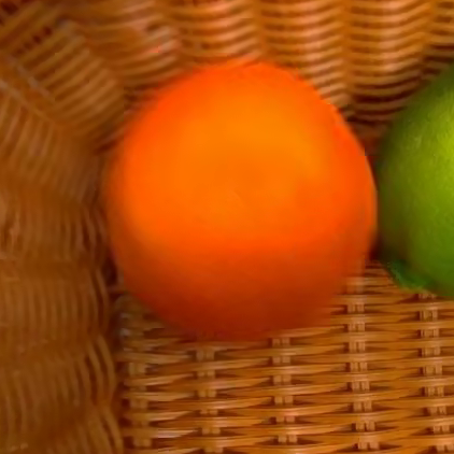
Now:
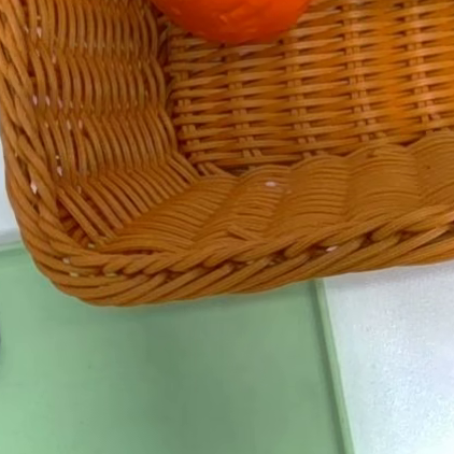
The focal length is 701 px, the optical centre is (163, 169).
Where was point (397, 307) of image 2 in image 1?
out of view
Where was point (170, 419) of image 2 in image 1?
out of view
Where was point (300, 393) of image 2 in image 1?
out of view
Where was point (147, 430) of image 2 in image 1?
out of view
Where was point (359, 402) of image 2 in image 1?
out of view
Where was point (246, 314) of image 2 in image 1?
out of view
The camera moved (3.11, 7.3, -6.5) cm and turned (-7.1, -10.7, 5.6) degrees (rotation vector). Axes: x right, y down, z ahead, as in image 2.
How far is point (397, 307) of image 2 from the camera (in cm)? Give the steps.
Same point in image 1: out of view, so can't triangulate
Estimated depth ~ 27.1 cm
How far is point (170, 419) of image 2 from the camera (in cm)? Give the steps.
Same point in image 1: out of view, so can't triangulate
Estimated depth ~ 29.0 cm
